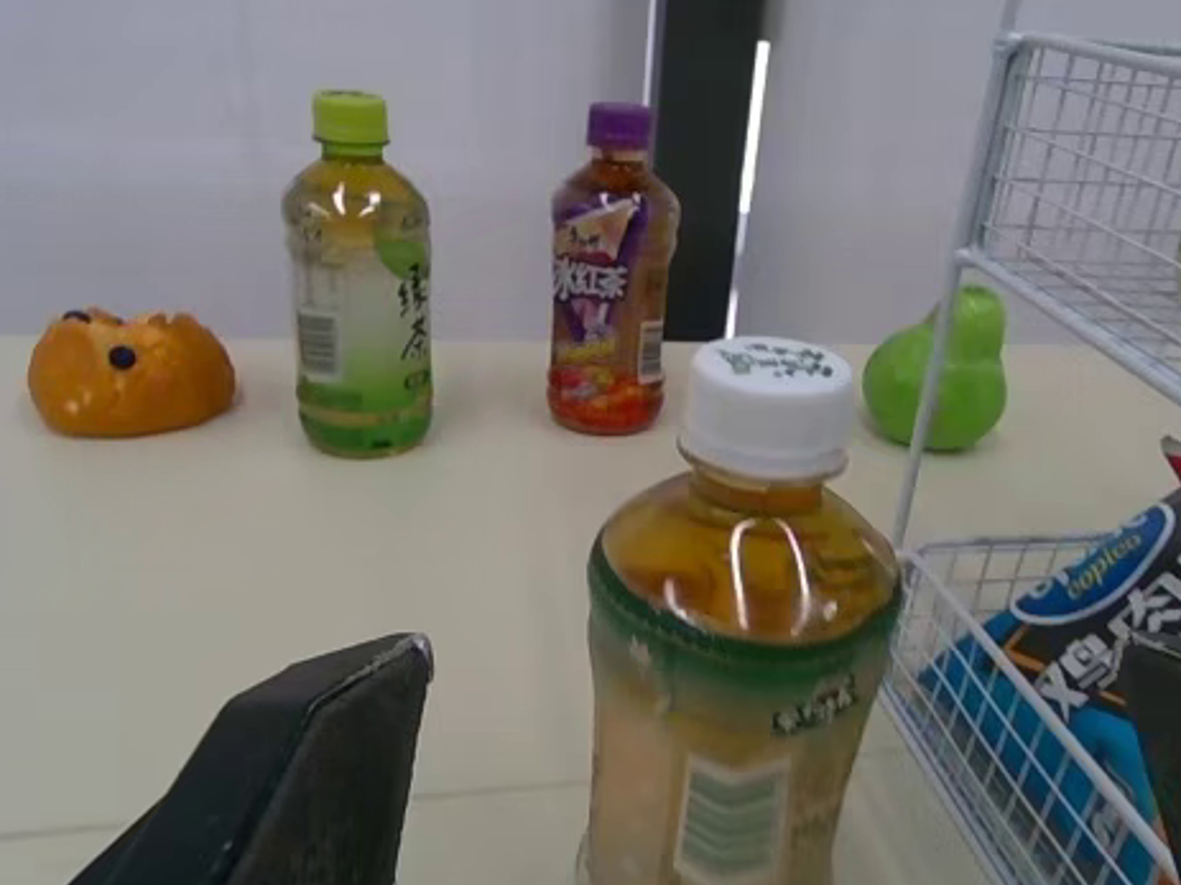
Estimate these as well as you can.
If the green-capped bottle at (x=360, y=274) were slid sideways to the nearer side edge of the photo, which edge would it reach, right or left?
left
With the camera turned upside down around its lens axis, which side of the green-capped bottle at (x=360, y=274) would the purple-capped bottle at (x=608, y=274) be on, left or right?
left
